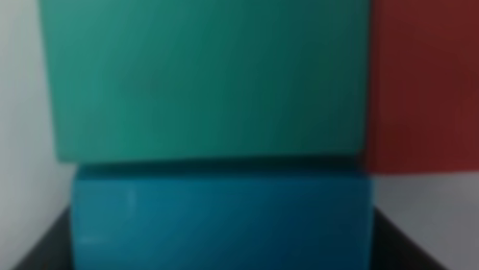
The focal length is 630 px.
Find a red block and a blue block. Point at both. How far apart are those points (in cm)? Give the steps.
Red block: at (445, 11), depth ≈ 7.6 cm
Blue block: at (221, 240), depth ≈ 8.8 cm
Gap across the image ≈ 4.0 cm
Depth gap = 8.8 − 7.6 = 1.2 cm
Total distance = √(gap across the image² + depth gap²) = √(4.0² + 1.2²) = 4.2 cm
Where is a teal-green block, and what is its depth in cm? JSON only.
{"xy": [206, 1], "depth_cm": 7.7}
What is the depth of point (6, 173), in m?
0.118
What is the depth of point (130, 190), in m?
0.086
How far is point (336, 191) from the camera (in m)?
0.086
